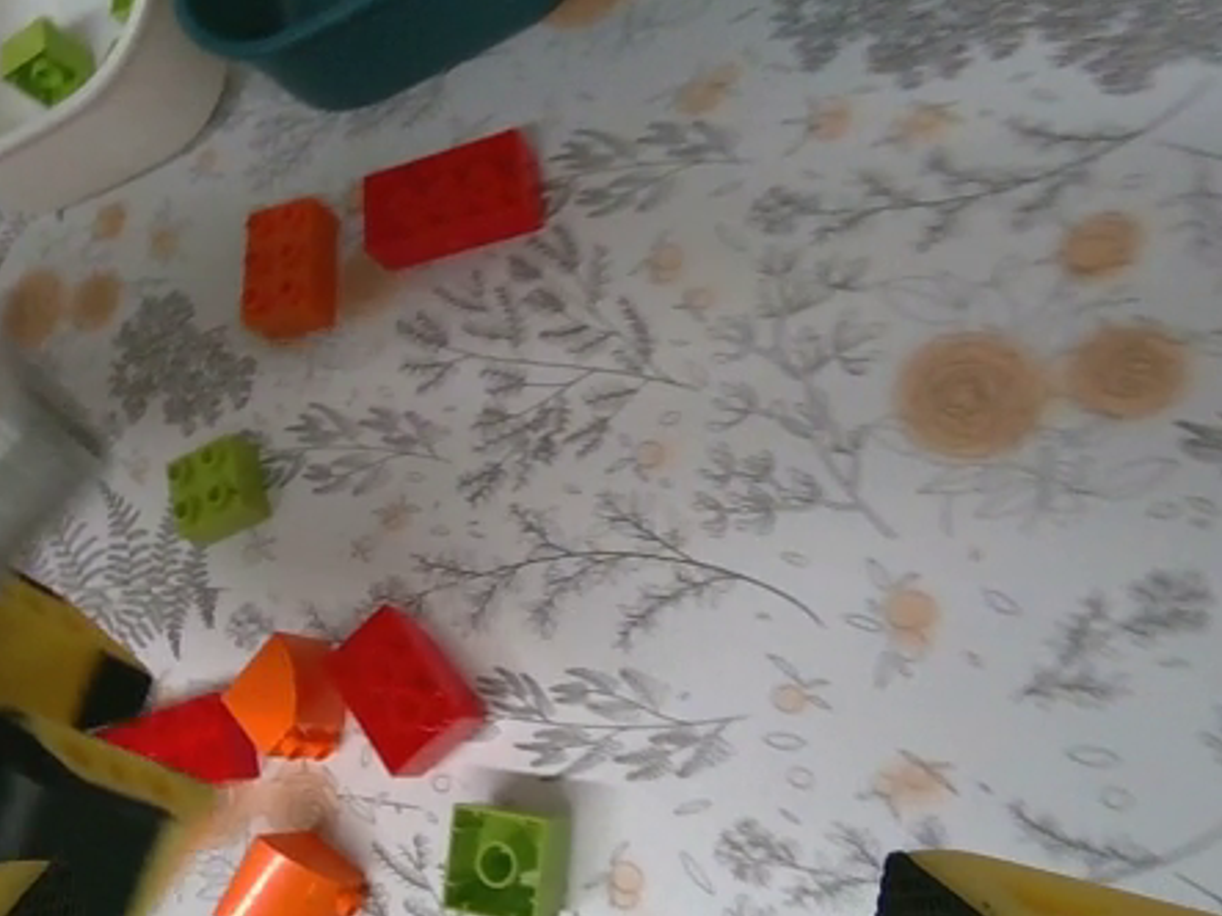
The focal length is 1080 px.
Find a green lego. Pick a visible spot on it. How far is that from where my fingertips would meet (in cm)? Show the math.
Where the fingertips would meet: at (482, 906), depth ≈ 9.3 cm
Green lego: at (506, 853), depth ≈ 32.5 cm
Ahead = object depth - fingertip depth = 32.5 - 9.3 = 23.2 cm
Right of the fingertips ≈ 1.0 cm
Down from the fingertips ≈ 7.2 cm
Total distance = sqrt(ahead^2 + right^2 + down^2) = sqrt(23.2^2 + 1.0^2 + 7.2^2) = 24.3 cm
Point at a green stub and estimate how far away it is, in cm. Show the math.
Pixel: (48, 62)
Edge pixels: (24, 93), (66, 31)
Size in pixels = sqrt((66 - 24)^2 + (93 - 31)^2) = 75 px
Actual size ≈ 3.7 cm
Distance = focal length * actual size / size in pixels = 1080 * 3.7 / 75 = 53.3 cm
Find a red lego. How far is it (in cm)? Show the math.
Pixel: (456, 200)
Edge pixels: (364, 226), (539, 175)
Size in pixels = sqrt((539 - 364)^2 + (226 - 175)^2) = 182 px
Actual size ≈ 6.8 cm
Distance = focal length * actual size / size in pixels = 1080 * 6.8 / 182 = 40.4 cm
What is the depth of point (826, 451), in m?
0.328
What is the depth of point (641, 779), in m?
0.331
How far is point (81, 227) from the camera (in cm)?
50.5
